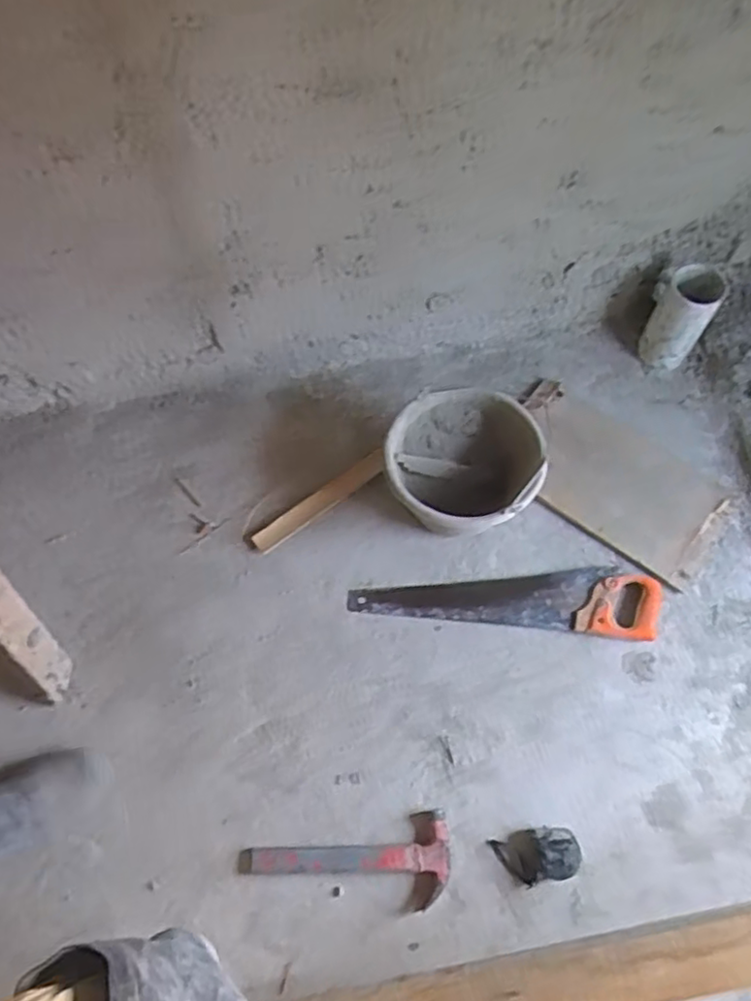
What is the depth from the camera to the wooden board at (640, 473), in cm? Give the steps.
Edge pixels: (519, 400), (720, 532)
Actual size across the view ≈ 41.8 cm
Apparent size = √((720 - 519)² + (532 - 400)²) = 240 px
Focal length ≈ 670 px
Distance = focal length × actual size / apparent size = 670 × 41.8 / 240 = 116.7 cm
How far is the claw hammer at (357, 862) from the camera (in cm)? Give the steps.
Edge pixels: (238, 874), (447, 828)
Actual size across the view ≈ 30.0 cm
Apparent size = √((447 - 238)² + (874 - 828)²) = 214 px
Distance = focal length × actual size / apparent size = 670 × 30.0 / 214 = 93.9 cm
